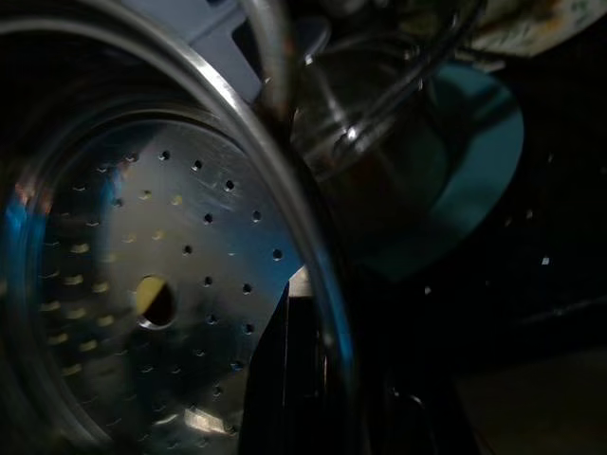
**Question:** What's the distance from my viewpoint to the point at (273,179)?
1: 13.5 cm
2: 7.4 cm
**Answer:** 2

**Question:** What's the distance from my viewpoint to the point at (206,380)?
1: 15.0 cm
2: 28.2 cm
**Answer:** 1

**Question:** What's the distance from my viewpoint to the point at (282,333)?
1: 12.3 cm
2: 7.5 cm
3: 4.6 cm
4: 20.2 cm
**Answer:** 2

**Question:** What's the distance from my viewpoint to the point at (64,147)?
1: 32.8 cm
2: 15.2 cm
3: 7.1 cm
4: 70.8 cm
**Answer:** 2

**Question:** What's the distance from my viewpoint to the point at (187,398)?
1: 15.3 cm
2: 28.0 cm
**Answer:** 1

**Question:** What's the distance from my viewpoint to the point at (297,243)?
1: 13.4 cm
2: 7.3 cm
**Answer:** 2

**Question:** How far back from the lens is the point at (132,410)?
1: 16.0 cm
2: 11.3 cm
3: 22.6 cm
**Answer:** 1

